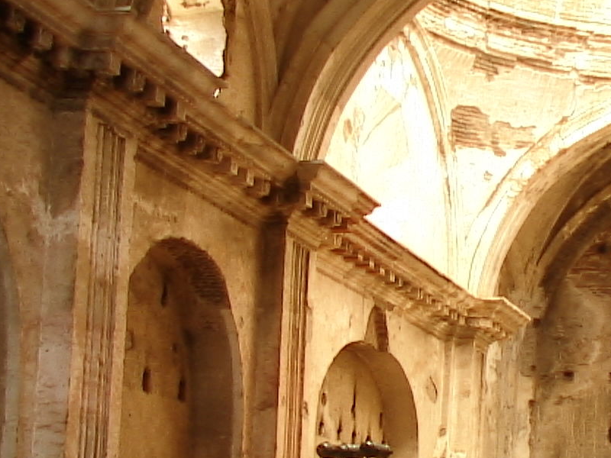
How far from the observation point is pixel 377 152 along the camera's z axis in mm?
18000

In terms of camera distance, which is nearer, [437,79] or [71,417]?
[71,417]

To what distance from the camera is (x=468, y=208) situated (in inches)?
785

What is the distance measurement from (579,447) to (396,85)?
306 inches

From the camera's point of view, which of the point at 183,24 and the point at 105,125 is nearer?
the point at 105,125

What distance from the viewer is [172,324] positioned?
1317 cm

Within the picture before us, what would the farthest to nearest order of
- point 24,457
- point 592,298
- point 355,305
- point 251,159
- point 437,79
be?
point 592,298, point 437,79, point 355,305, point 251,159, point 24,457

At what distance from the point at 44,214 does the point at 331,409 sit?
661 cm

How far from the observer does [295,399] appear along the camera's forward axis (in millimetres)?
13826

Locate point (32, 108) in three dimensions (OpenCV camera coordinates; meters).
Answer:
(-1.84, -0.81, 10.53)

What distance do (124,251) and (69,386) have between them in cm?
125

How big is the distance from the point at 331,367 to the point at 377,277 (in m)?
1.13

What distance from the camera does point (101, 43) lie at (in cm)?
1065

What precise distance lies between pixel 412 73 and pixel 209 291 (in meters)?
6.46

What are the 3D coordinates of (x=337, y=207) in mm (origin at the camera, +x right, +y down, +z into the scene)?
(303, -205, 14303)

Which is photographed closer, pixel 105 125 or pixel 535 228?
pixel 105 125

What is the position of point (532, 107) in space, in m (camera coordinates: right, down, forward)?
(3.00, -1.62, 19.84)

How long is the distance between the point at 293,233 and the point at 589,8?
7.54 metres

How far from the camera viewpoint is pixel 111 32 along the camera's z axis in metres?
10.6

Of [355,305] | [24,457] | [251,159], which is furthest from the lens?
[355,305]

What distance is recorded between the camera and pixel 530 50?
1966cm

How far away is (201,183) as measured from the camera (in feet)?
41.2

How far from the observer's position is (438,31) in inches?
749
